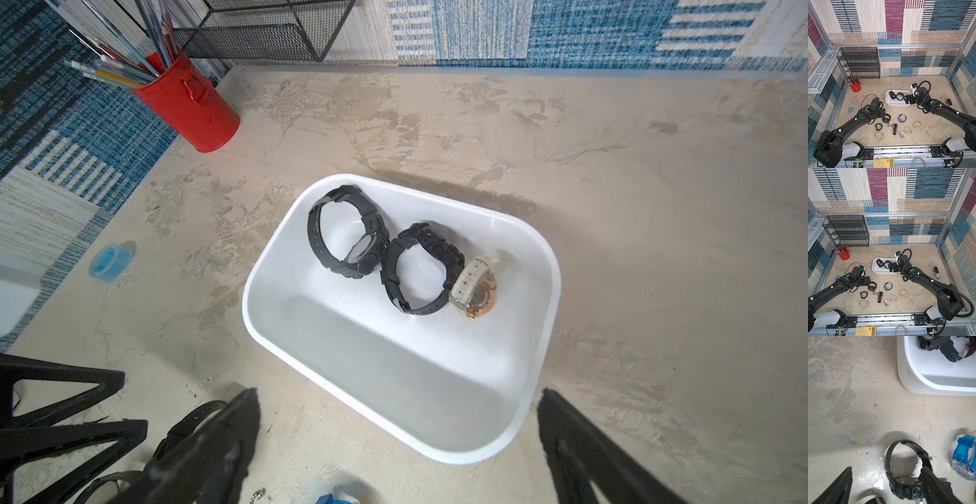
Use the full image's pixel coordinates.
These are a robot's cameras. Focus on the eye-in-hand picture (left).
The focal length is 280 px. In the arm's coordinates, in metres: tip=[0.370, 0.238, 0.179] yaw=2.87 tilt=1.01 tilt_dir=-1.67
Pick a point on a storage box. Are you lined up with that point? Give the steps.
Storage box: pixel (553, 283)
Where the gripper would land if lowered straight down: (452, 418)
Error right in the image ~ 0.080 m
Error up in the image ~ 0.074 m
Image right, in the arm's axes = (cos(yaw), sin(yaw)) = (cos(2.87), sin(2.87)) = (-0.963, 0.268)
Image up, in the arm's axes = (-sin(yaw), cos(yaw)) = (-0.268, -0.963)
Move = error right * image right + error up * image up = 0.080 * (-0.963, 0.268) + 0.074 * (-0.268, -0.963) = (-0.097, -0.050) m
Target = tip + move = (0.370, 0.238) + (-0.097, -0.050) = (0.273, 0.188) m
Length of the move = sqrt((-0.097)**2 + (-0.050)**2) = 0.109 m
Lined up (within 0.02 m)? 0.109 >= 0.02, so no
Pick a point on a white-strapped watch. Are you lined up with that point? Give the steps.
White-strapped watch: pixel (473, 283)
Where the gripper would land if lowered straight down: (452, 418)
Error right in the image ~ 0.029 m
Error up in the image ~ 0.083 m
Image right, in the arm's axes = (cos(yaw), sin(yaw)) = (cos(2.87), sin(2.87)) = (-0.963, 0.268)
Image up, in the arm's axes = (-sin(yaw), cos(yaw)) = (-0.268, -0.963)
Move = error right * image right + error up * image up = 0.029 * (-0.963, 0.268) + 0.083 * (-0.268, -0.963) = (-0.050, -0.072) m
Target = tip + move = (0.370, 0.238) + (-0.050, -0.072) = (0.320, 0.166) m
Length of the move = sqrt((-0.050)**2 + (-0.072)**2) = 0.088 m
Lined up (within 0.02 m)? 0.088 >= 0.02, so no
